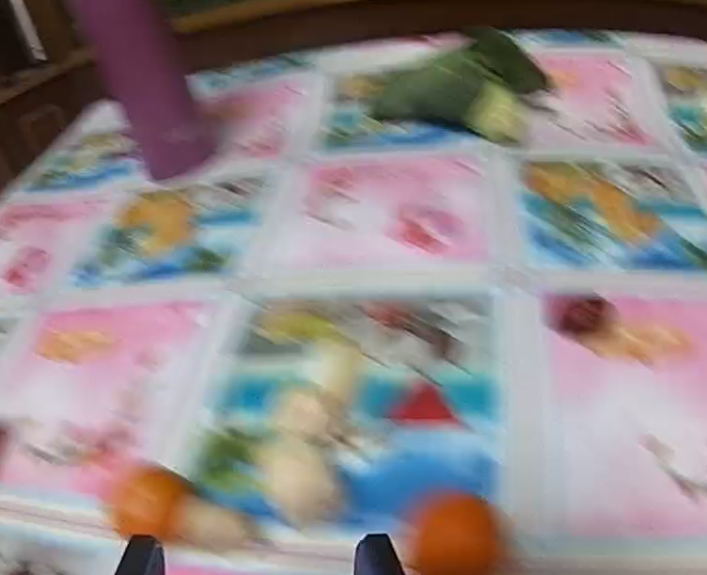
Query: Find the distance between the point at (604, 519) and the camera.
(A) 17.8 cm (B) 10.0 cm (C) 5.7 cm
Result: (A) 17.8 cm
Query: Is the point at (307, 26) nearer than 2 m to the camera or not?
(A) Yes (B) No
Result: (A) Yes
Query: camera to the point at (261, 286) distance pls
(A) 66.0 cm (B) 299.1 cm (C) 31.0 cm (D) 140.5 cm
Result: (C) 31.0 cm
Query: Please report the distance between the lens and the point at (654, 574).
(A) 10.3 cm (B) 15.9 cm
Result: (B) 15.9 cm
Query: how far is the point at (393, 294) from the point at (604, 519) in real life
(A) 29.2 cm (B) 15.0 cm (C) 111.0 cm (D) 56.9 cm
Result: (B) 15.0 cm
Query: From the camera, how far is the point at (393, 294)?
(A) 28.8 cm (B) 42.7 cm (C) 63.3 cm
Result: (A) 28.8 cm
